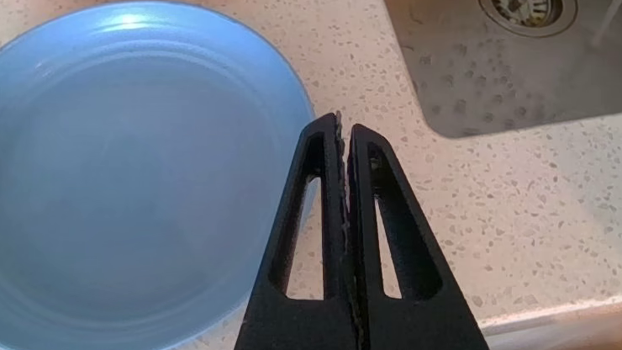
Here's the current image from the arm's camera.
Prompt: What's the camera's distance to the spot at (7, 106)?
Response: about 0.303 m

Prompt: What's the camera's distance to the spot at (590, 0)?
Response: about 0.677 m

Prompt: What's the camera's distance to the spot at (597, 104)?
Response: about 0.609 m

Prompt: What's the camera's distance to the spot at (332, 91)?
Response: about 0.327 m

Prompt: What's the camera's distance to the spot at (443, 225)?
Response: about 0.291 m

